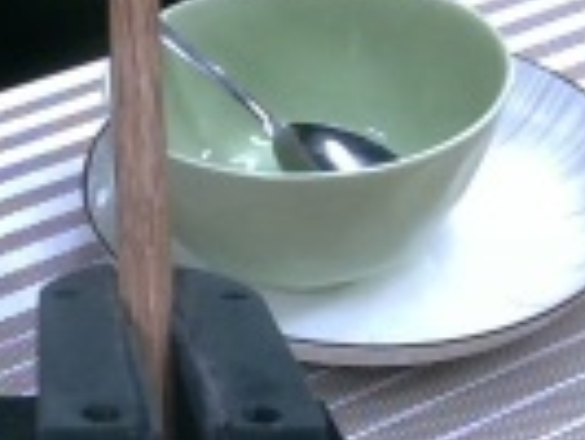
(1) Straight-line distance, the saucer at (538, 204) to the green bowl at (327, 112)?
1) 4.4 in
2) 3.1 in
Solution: 2) 3.1 in
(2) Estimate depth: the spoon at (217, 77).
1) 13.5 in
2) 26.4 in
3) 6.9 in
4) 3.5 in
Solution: 1) 13.5 in
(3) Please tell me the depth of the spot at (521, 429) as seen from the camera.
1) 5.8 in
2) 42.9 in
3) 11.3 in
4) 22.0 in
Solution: 3) 11.3 in
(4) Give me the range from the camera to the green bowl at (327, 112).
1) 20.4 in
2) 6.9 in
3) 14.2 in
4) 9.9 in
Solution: 3) 14.2 in
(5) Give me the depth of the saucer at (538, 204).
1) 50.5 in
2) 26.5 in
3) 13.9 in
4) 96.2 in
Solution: 3) 13.9 in
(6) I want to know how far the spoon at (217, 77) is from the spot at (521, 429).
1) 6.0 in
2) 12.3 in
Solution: 1) 6.0 in
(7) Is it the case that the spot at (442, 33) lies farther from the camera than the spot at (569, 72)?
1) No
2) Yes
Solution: 1) No
